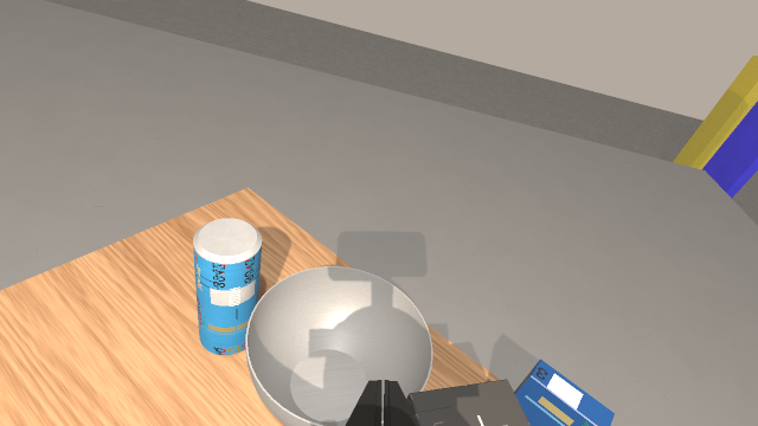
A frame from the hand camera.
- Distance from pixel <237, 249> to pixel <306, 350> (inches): 5.6
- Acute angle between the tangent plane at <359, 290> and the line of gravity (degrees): 14
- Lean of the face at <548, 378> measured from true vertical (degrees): 90
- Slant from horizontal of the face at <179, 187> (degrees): 0
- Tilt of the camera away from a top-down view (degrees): 53
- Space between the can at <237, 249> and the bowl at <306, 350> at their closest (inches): 0.4
